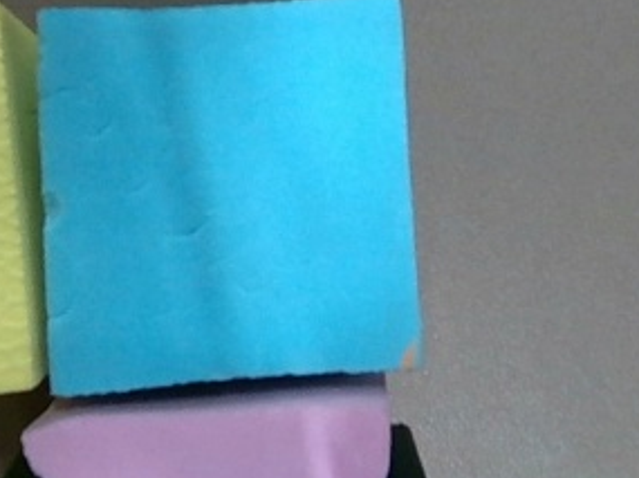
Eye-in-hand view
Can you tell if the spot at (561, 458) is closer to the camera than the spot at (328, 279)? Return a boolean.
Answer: False
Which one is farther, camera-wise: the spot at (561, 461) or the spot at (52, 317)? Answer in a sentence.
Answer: The spot at (561, 461) is farther.
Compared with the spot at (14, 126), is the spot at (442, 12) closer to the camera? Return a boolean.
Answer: False
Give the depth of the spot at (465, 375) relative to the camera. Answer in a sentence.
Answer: It's roughly 202 millimeters from the lens.
